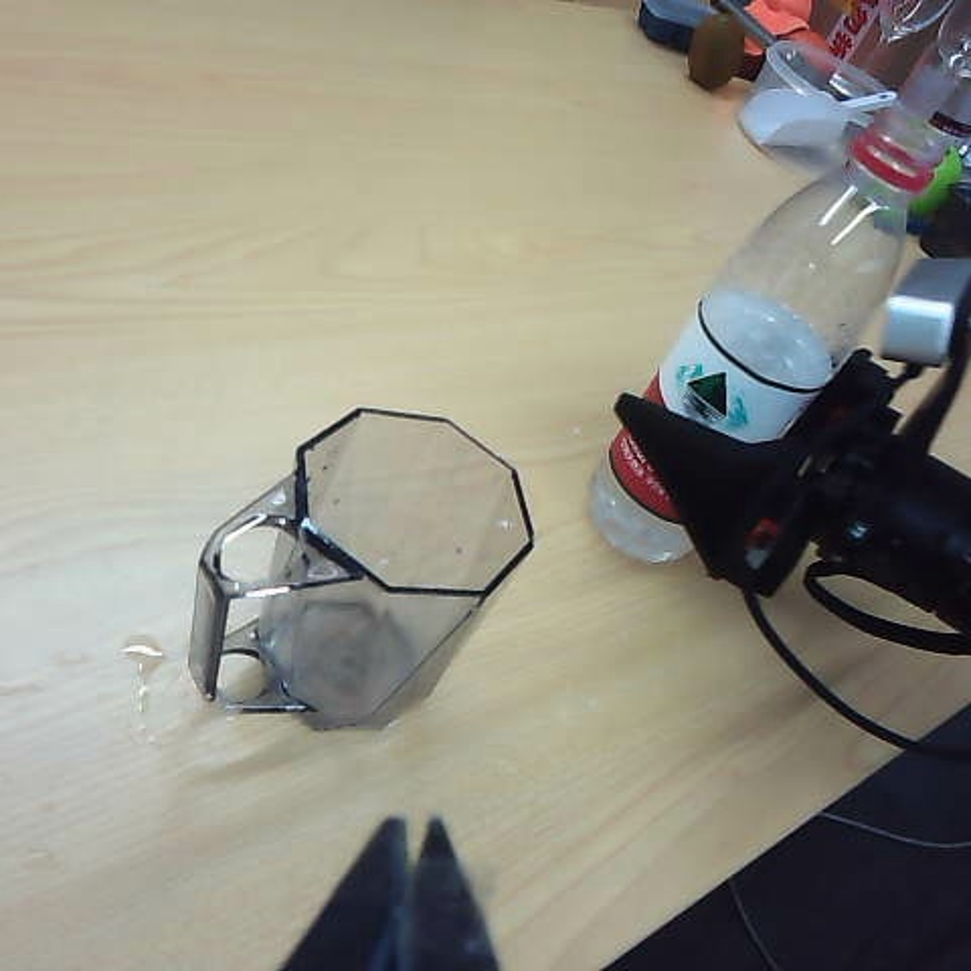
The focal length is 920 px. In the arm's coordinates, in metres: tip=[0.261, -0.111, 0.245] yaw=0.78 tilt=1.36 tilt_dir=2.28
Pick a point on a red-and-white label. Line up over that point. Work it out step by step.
Red-and-white label: pixel (729, 387)
Where the gripper would land: below the picture
Offset right in the picture ≈ 0.135 m
Offset up in the picture ≈ 0.269 m
Picture right, in the arm's axes = (cos(yaw), sin(yaw)) = (cos(0.78), sin(0.78)) = (0.711, 0.703)
Picture up, in the arm's axes = (-sin(yaw), cos(yaw)) = (-0.703, 0.711)
Move = offset right · picture right + offset up · picture up = 0.135 · (0.711, 0.703) + 0.269 · (-0.703, 0.711) = (-0.093, 0.286) m
Target = tip + move = (0.261, -0.111) + (-0.093, 0.286) = (0.168, 0.175) m
Length of the move = √((-0.093)² + 0.286²) = 0.301 m
Lined up before moving (within 0.02 m)? 0.301 ≥ 0.02, so no
